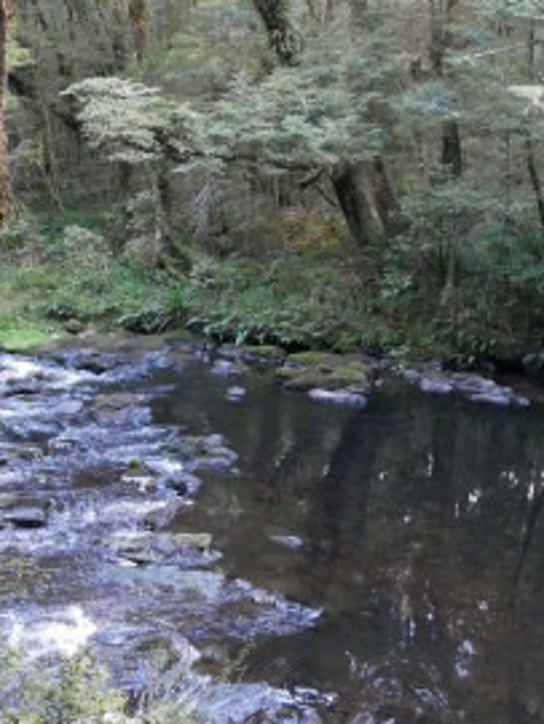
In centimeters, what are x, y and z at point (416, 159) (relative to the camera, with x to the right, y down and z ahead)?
(268, -375, 1801)

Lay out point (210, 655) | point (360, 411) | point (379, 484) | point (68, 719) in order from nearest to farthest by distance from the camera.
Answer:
point (68, 719) → point (210, 655) → point (379, 484) → point (360, 411)

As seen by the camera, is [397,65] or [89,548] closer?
[89,548]

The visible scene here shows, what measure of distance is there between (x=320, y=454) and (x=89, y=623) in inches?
186

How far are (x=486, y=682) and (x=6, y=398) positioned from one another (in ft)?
26.0

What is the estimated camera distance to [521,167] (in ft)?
50.7

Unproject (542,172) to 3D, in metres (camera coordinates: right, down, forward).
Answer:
(4.43, -3.08, 15.75)

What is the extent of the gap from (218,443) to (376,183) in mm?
7757

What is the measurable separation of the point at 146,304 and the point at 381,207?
14.5ft

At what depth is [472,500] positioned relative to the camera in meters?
9.78

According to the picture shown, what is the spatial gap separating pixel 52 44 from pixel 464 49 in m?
10.2

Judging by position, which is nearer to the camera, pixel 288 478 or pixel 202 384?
pixel 288 478

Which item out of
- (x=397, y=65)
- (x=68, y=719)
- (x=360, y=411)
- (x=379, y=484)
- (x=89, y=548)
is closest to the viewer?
(x=68, y=719)

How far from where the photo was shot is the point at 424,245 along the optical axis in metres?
16.1

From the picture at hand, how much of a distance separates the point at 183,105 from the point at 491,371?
6.19 meters

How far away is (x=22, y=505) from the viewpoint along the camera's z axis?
8.84 metres

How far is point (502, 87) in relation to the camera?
1412cm

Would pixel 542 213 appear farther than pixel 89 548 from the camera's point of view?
Yes

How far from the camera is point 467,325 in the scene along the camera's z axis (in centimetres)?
1550

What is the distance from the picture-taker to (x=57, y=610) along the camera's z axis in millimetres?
6817

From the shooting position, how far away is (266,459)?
10658 mm

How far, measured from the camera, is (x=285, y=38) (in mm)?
16505

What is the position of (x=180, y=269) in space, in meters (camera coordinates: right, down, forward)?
(-1.68, -1.75, 18.65)
